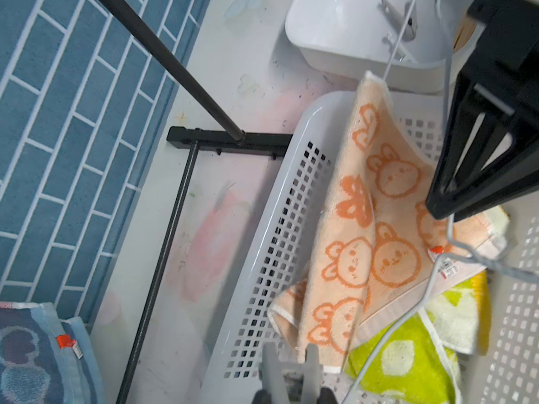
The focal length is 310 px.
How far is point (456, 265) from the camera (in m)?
0.30
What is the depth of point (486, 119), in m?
0.17
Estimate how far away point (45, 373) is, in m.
0.28
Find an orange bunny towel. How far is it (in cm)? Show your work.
Pixel: (376, 235)
Opposite edges: (322, 212), (428, 254)
Span in the image = sqrt((428 - 322)^2 + (254 - 212)^2) = 114 px
Physical span: about 10.9 cm
Depth = focal length * physical span / span in the image = 310 * 10.9 / 114 = 29.6 cm
